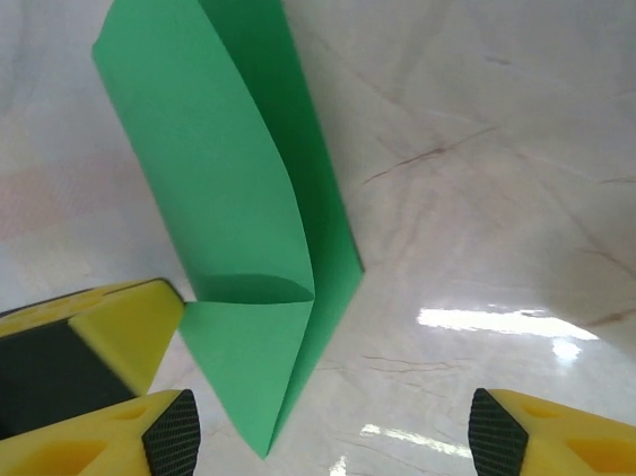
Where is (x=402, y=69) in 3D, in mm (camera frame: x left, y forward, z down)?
(-20, 106, -40)

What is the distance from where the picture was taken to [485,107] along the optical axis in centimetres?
9.7

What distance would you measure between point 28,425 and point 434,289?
5.00 inches

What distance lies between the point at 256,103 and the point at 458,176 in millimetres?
67

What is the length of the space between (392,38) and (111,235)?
18.6cm

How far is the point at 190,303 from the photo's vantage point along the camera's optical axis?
7.06 inches

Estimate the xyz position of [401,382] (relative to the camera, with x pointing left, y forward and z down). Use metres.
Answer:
(-0.027, 0.143, 0.047)

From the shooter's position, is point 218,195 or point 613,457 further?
point 218,195

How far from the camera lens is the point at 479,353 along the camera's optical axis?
121 millimetres

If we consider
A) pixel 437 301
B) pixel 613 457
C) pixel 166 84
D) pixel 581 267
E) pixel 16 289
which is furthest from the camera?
pixel 16 289

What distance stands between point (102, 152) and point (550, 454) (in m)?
0.212

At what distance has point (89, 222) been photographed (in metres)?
0.245

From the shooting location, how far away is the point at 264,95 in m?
0.135

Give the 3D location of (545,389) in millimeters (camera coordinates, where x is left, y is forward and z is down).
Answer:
(-59, 112, 39)

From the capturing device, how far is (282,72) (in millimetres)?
128

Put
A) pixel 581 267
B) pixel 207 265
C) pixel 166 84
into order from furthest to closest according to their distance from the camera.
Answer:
pixel 207 265 > pixel 166 84 > pixel 581 267

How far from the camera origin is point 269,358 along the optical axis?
0.164 meters

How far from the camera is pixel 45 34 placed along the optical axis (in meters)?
0.202

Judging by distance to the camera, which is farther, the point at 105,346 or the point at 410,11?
the point at 105,346

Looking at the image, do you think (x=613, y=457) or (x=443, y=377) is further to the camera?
(x=443, y=377)

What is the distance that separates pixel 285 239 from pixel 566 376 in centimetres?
8.7

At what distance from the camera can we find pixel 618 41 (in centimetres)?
7.9

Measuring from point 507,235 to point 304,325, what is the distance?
0.073 metres
